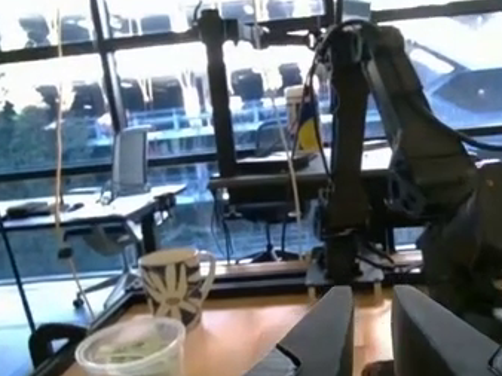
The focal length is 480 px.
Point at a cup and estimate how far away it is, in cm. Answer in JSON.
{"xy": [153, 338], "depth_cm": 52.2}
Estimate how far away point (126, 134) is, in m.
2.95
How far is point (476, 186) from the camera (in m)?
0.35
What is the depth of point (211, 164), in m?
3.38
